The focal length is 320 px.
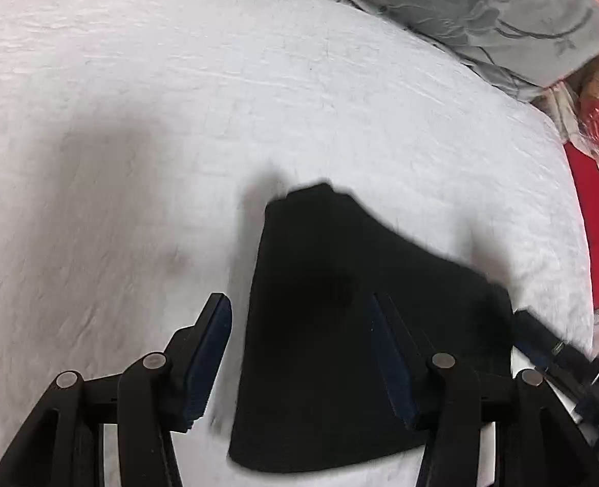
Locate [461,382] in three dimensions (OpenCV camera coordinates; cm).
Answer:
(4.1, 3.6, 6.8)

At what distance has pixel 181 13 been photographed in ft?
0.716

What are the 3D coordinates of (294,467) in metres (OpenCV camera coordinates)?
(-0.003, 0.134, 0.154)

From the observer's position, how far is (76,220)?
0.487 ft

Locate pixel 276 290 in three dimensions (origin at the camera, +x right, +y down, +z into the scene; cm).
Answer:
(-1.3, 2.6, 17.4)

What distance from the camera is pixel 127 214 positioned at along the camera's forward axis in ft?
0.529

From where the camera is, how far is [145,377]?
0.227ft

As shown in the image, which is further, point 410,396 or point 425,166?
point 425,166

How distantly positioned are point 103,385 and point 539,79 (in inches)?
24.41

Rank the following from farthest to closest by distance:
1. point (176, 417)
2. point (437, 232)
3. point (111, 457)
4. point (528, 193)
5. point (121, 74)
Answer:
point (528, 193)
point (437, 232)
point (121, 74)
point (111, 457)
point (176, 417)

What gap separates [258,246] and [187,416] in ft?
0.412

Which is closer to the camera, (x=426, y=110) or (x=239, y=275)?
(x=239, y=275)

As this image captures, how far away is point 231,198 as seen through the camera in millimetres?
187

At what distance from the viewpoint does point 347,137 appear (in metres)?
0.234

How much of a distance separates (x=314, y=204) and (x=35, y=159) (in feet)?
0.618

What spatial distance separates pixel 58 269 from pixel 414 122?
30.9cm

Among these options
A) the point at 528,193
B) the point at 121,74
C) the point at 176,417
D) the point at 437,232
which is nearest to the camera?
the point at 176,417

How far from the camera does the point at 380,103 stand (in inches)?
10.30

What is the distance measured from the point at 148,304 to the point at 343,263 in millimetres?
115

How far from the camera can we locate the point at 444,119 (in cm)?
29.5

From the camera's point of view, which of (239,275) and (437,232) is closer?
(239,275)

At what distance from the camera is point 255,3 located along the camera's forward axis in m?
0.256

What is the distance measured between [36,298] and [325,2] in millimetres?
411
